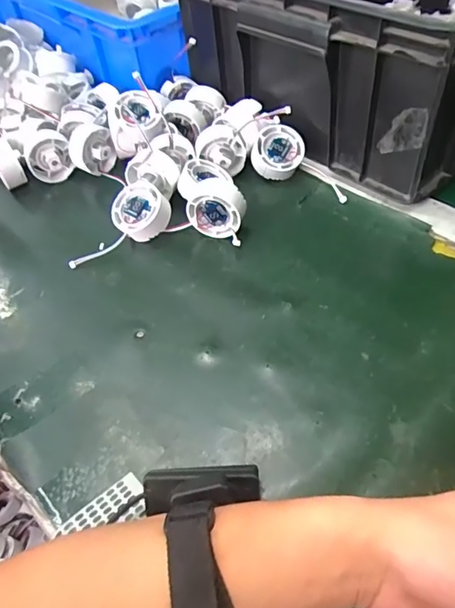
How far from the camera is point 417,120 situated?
1.394ft

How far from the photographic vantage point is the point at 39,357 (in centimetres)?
40.6

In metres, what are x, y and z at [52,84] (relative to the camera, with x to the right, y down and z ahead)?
(-0.233, -0.292, 0.639)

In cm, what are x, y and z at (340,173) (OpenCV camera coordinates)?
(12.3, -14.2, 52.2)

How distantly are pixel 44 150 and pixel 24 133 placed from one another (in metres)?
0.037

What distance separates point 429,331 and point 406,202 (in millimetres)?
157

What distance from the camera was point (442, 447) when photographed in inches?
12.55

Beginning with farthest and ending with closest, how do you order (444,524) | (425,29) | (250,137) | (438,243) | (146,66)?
(146,66) > (250,137) > (438,243) > (425,29) > (444,524)

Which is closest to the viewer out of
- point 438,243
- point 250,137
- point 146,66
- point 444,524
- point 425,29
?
point 444,524

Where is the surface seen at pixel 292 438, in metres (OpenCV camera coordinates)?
(0.045, 0.093, 0.334)

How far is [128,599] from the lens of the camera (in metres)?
0.223

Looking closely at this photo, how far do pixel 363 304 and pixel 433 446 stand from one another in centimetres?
13.5

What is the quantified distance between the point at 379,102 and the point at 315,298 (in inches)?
7.69

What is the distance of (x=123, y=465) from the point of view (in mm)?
337

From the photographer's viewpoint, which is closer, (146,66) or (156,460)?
(156,460)

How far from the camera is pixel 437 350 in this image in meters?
0.375

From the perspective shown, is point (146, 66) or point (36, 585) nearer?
point (36, 585)

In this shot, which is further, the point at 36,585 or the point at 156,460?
the point at 156,460

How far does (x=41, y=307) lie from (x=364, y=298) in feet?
0.954

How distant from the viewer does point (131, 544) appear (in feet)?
0.793

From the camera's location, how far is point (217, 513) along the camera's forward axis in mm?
253

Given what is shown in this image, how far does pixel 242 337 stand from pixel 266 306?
0.040 m

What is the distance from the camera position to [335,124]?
0.496 metres
